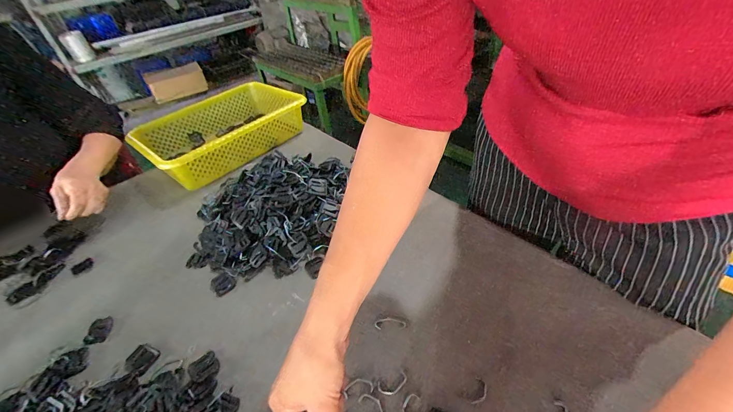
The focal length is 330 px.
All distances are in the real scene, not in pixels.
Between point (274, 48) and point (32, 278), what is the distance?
2.094m

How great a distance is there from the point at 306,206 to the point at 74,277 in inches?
15.91

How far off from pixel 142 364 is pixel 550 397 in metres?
0.472

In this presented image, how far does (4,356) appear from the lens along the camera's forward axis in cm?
47.7

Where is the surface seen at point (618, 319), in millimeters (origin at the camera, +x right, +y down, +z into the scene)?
(291, 131, 381)

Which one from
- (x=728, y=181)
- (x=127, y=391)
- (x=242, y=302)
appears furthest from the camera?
(x=242, y=302)

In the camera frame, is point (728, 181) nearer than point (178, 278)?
Yes

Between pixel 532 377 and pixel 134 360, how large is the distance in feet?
1.564

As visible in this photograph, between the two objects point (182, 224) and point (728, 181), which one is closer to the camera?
point (728, 181)

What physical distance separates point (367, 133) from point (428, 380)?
0.894 ft

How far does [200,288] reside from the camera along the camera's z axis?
516mm

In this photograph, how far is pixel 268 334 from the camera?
43.1 cm

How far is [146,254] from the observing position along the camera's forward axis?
57.5 centimetres

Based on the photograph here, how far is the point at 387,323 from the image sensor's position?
1.367ft

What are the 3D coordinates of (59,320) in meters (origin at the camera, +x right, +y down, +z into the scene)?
(-0.471, 0.175, 0.505)

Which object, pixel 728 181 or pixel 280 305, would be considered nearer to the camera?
pixel 728 181

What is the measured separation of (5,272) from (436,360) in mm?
720

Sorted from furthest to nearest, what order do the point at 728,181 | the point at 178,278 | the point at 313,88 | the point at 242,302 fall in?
the point at 313,88
the point at 178,278
the point at 242,302
the point at 728,181

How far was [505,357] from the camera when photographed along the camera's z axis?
36.9cm

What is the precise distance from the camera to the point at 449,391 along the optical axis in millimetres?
350

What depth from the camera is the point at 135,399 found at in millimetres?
358

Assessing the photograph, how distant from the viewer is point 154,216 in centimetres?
63.6

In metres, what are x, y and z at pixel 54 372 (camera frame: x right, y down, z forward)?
(-0.387, 0.206, 0.409)
